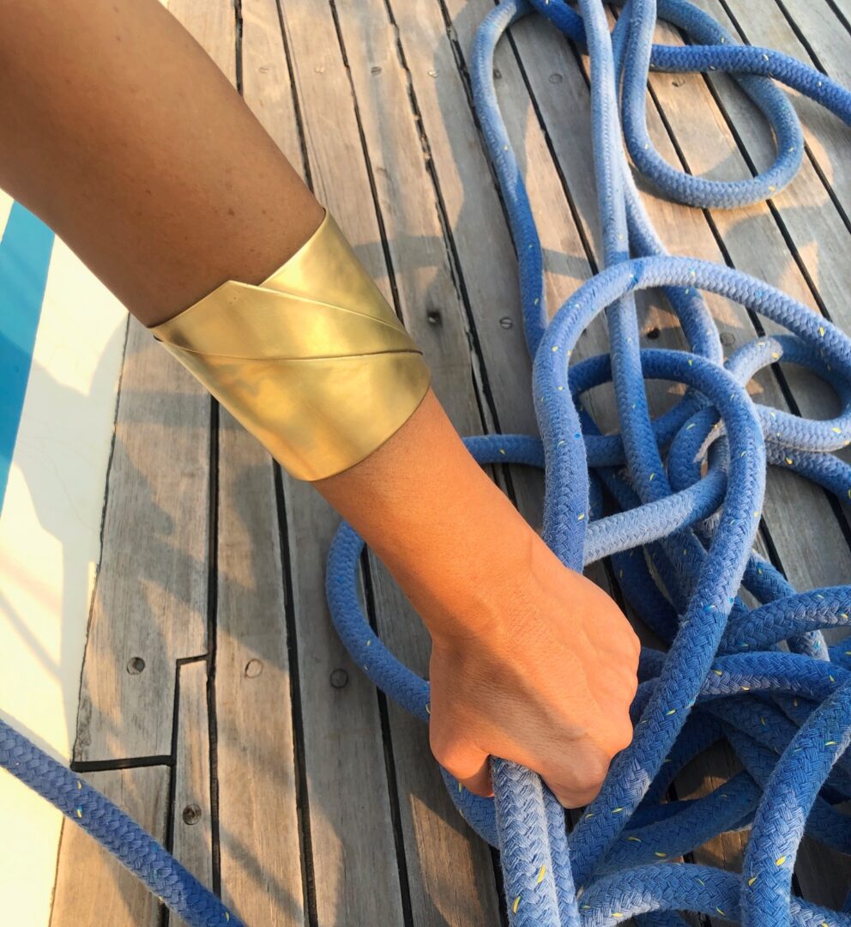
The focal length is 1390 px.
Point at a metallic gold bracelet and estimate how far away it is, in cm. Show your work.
Position in the image: (304, 357)
Opposite edges: (199, 301), (410, 415)
Size in the image = √((410 - 199)² + (415 - 301)²) = 240 px
True size ≈ 8.8 cm
Distance from the camera = focal length × true size / size in the image = 1390 × 8.8 / 240 = 51.0 cm
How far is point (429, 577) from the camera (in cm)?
55.8
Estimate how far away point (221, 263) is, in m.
0.480
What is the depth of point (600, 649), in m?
0.631
